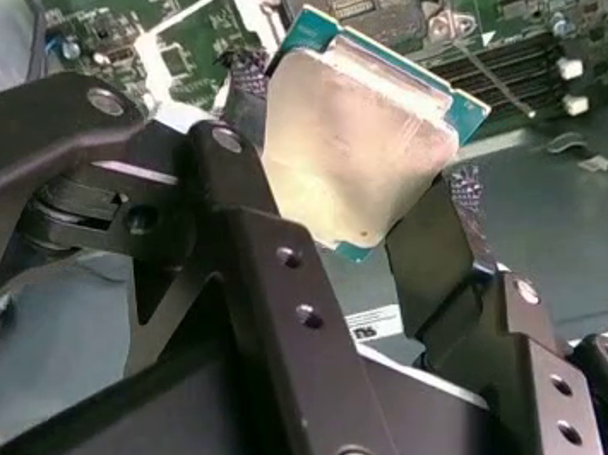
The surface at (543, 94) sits 0.331m from the camera.
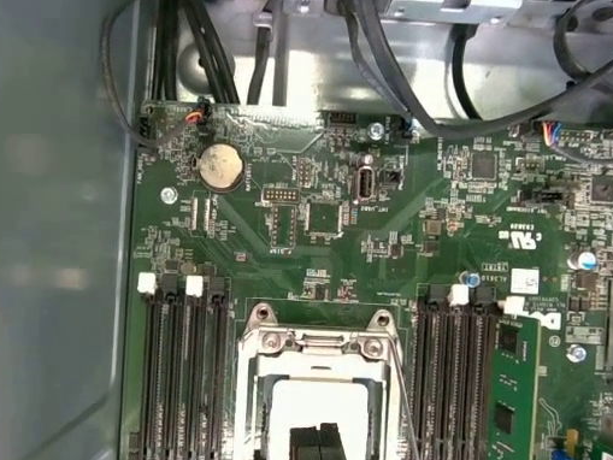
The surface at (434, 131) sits 0.210m from the camera.
